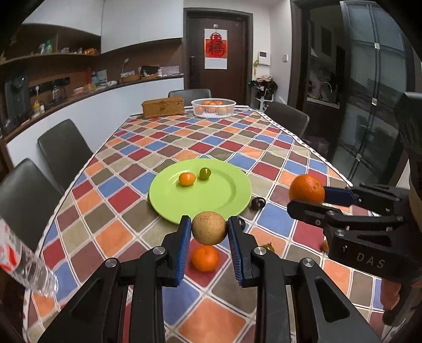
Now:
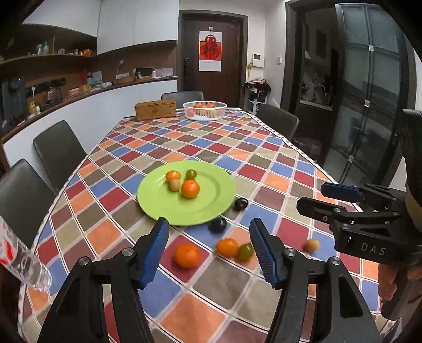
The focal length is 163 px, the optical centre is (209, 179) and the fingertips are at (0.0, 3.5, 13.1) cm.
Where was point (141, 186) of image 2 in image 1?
[152, 185]
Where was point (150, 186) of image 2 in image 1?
[162, 185]
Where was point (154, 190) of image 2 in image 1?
[166, 190]
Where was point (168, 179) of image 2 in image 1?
[181, 177]
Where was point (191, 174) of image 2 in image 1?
[205, 172]
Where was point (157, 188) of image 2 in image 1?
[170, 187]
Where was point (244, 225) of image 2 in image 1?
[262, 225]
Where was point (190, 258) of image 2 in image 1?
[208, 261]
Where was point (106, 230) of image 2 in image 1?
[116, 232]
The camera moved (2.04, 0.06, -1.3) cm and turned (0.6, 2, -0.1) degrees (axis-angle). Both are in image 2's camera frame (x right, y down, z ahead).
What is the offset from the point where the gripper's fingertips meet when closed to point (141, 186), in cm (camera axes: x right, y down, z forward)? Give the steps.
Match in image 1: (152, 185)
Lens distortion: small
Corrected for the turn = (152, 185) rotated by (-0.6, -2, 0.1) degrees = (145, 187)
Shift in x = 145 - 141 = 4 px, too small to triangulate
Depth ≈ 34.8 cm
Right of the camera ≈ -15.5 cm
Down from the camera ≈ 1.6 cm
From the fingertips = (right, down, depth) - fingertips = (-15.5, 1.6, 34.8) - (0.0, 3.5, 13.1) = (-15.5, -1.9, 21.7) cm
Between the fingers? no
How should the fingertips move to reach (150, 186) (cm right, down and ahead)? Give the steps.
Match in image 1: (162, 185)
Lens distortion: small
Corrected for the turn = (162, 185) rotated by (-0.6, -2, 0.1) degrees = (156, 187)
Shift in x = 156 - 150 = 6 px, too small to triangulate
Depth ≈ 35.6 cm
Right of the camera ≈ -13.5 cm
Down from the camera ≈ 1.7 cm
From the fingertips = (right, down, depth) - fingertips = (-13.5, 1.7, 35.6) - (0.0, 3.5, 13.1) = (-13.5, -1.8, 22.5) cm
Between the fingers? no
